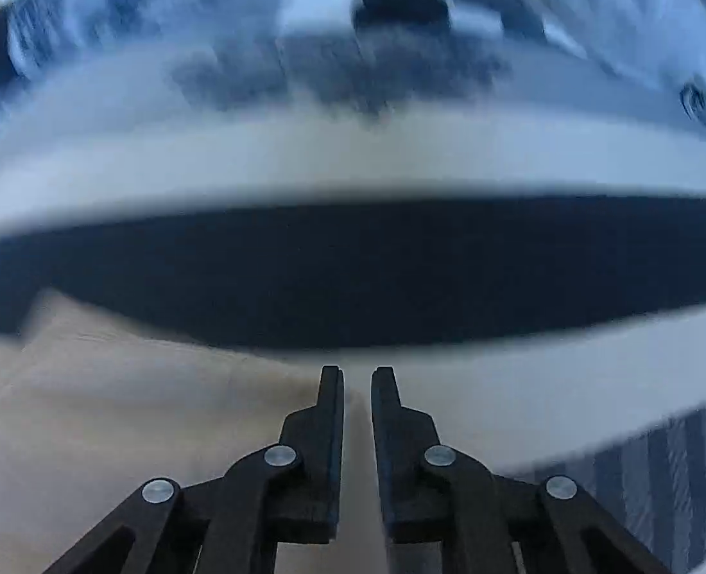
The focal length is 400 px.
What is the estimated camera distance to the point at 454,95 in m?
0.277

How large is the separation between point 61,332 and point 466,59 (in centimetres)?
38.7

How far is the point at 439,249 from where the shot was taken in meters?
0.213

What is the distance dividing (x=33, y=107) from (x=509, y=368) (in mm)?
569

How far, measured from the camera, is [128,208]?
0.773 ft

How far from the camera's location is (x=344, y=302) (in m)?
0.199

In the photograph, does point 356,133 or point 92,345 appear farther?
point 356,133

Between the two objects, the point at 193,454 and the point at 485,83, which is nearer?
the point at 193,454

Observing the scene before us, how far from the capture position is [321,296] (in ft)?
0.659

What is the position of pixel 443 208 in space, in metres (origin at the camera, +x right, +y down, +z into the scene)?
(0.054, -0.046, 0.226)

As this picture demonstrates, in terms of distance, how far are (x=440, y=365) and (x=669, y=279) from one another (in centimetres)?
16.9

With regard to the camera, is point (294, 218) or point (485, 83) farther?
point (485, 83)

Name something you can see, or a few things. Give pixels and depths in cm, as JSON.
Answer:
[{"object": "sweater", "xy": [59, 431], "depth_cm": 16.2}]

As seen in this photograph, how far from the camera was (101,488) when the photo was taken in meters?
0.151

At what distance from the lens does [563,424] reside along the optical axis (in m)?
0.164

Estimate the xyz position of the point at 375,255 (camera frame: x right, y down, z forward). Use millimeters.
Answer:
(12, -17, 212)

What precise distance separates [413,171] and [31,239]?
0.291 m

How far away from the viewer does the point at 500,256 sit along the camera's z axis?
0.209 meters
